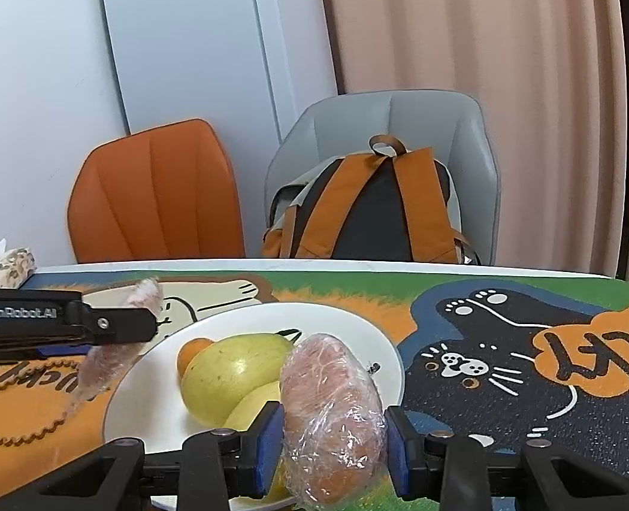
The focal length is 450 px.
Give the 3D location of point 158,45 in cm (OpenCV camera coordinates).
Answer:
(-43.4, -59.1, 109.4)

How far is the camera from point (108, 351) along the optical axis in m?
0.21

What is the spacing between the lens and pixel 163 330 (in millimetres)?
443

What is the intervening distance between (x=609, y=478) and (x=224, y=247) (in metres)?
1.09

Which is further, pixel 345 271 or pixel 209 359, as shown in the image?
pixel 345 271

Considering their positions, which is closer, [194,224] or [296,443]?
[296,443]

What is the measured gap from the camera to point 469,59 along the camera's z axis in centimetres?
127.4

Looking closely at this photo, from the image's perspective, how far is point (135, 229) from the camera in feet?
3.74

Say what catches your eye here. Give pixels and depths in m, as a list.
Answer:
- cartoon-cat printed mat (504, 342): 0.336 m

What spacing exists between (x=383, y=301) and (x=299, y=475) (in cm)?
31.6

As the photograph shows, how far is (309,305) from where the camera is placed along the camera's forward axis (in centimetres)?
35.9

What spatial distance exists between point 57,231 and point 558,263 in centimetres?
161.0

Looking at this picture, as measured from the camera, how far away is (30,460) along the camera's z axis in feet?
0.94

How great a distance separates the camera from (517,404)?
27.1 centimetres

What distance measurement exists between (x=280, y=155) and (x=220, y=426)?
71.6 centimetres

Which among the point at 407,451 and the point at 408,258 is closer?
the point at 407,451

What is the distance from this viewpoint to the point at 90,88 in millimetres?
1115

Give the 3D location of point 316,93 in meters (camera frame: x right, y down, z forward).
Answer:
(0.002, -0.471, 1.236)
